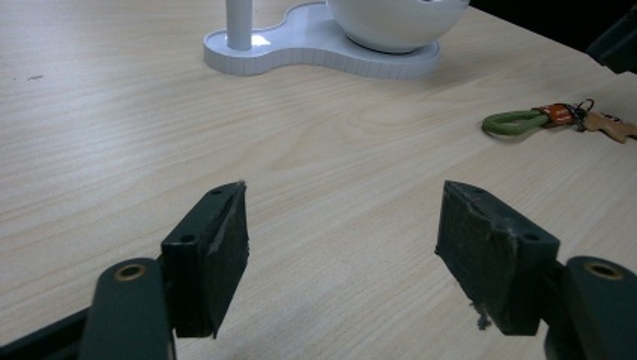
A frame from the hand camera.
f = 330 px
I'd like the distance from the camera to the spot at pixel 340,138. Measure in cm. 22.3
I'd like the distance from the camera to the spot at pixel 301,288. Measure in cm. 14.0
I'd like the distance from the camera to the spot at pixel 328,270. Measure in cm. 14.8
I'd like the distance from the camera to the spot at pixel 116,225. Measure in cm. 14.7
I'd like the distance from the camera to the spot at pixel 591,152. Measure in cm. 26.5
